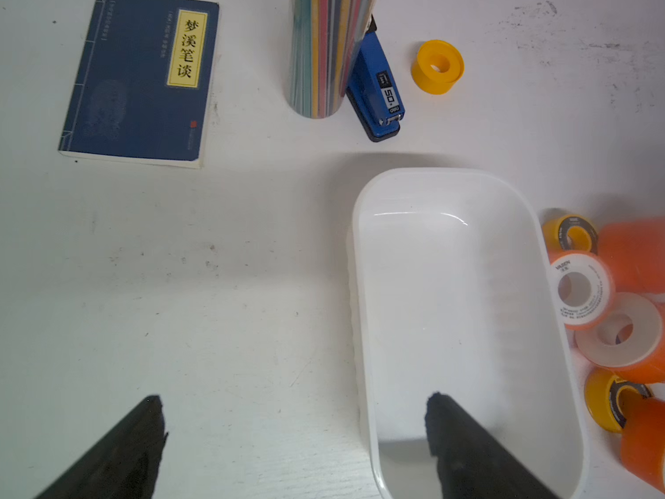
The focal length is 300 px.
[INFO] forward distance from the jaw tips along the tool axis to the orange sealing tape spool at (641, 342): 12.3 cm
[INFO] the orange sealing tape spool at (641, 342) left/right of gripper: right
